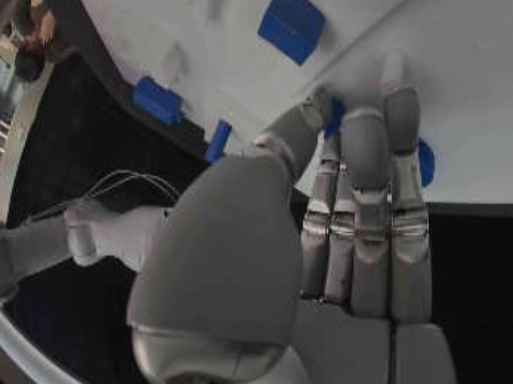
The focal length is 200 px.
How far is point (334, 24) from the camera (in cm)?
7.1
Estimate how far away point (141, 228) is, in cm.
30.7
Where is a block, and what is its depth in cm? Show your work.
Pixel: (290, 22)
Endpoints: (268, 5), (317, 42)
Size in the image = √((317 - 268)² + (42 - 5)²) = 61 px
True size ≈ 2.1 cm
Depth = focal length · true size / size in the image = 200 · 2.1 / 61 = 6.9 cm
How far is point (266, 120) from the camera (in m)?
0.178
